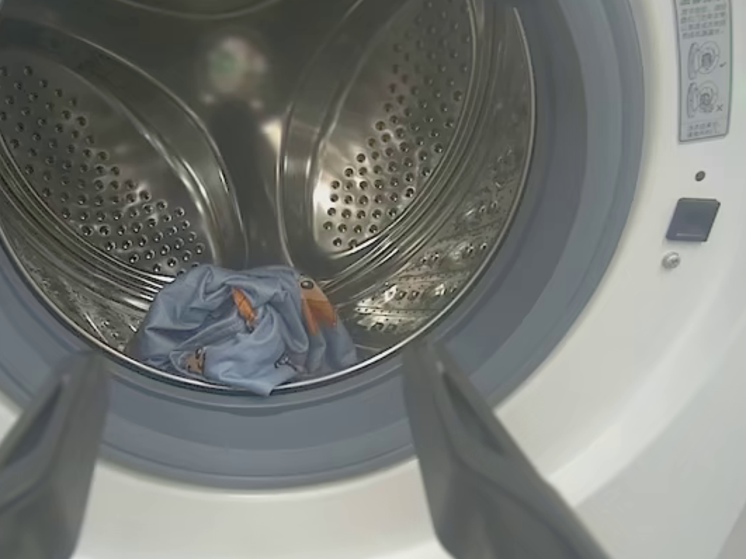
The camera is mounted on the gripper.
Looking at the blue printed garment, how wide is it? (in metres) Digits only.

0.082

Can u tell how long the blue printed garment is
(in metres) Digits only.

0.141

